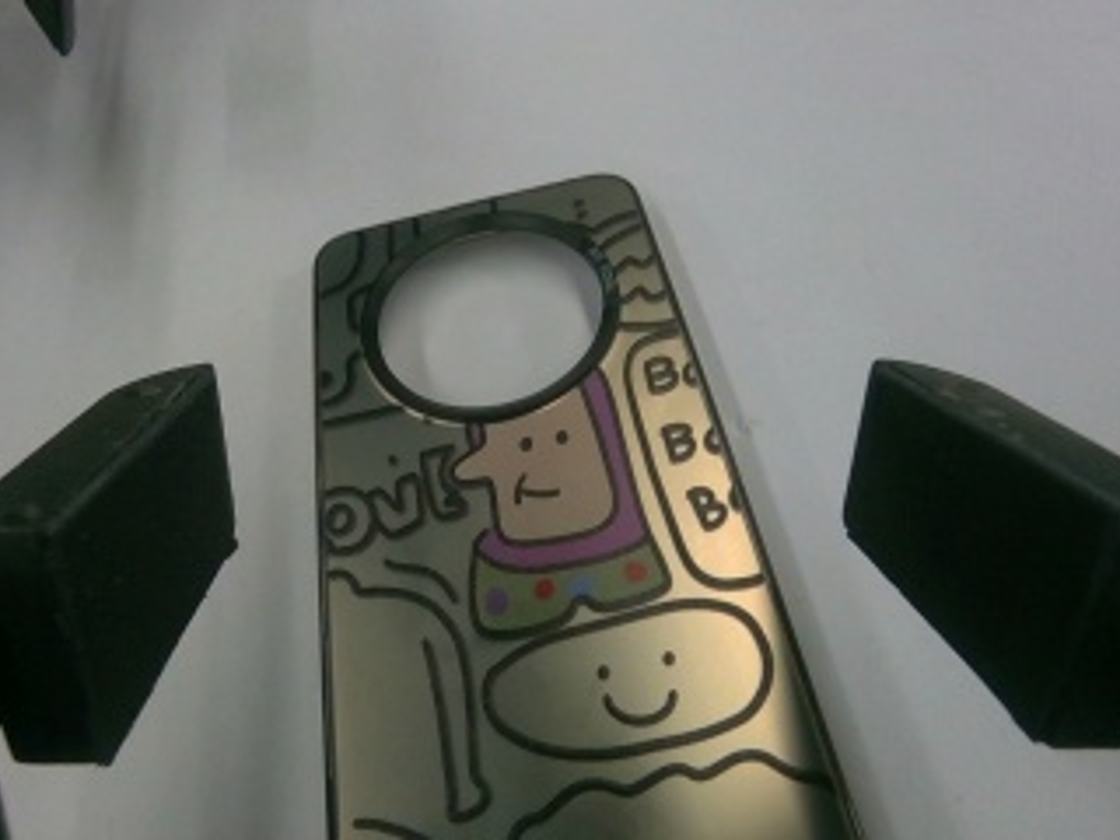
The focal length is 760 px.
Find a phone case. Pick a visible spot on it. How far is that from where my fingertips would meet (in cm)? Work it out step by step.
Where the fingertips would meet: at (545, 478), depth ≈ 11.2 cm
Phone case: at (572, 698), depth ≈ 12.2 cm
Ahead = object depth - fingertip depth = 12.2 - 11.2 = 1.0 cm
Right of the fingertips ≈ 0.5 cm
Down from the fingertips ≈ 3.6 cm
Total distance = √(ahead² + right² + down²) = √(1.0² + 0.5² + 3.6²) = 3.8 cm
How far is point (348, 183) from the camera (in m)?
0.210
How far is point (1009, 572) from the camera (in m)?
0.072
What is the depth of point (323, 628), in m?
0.135
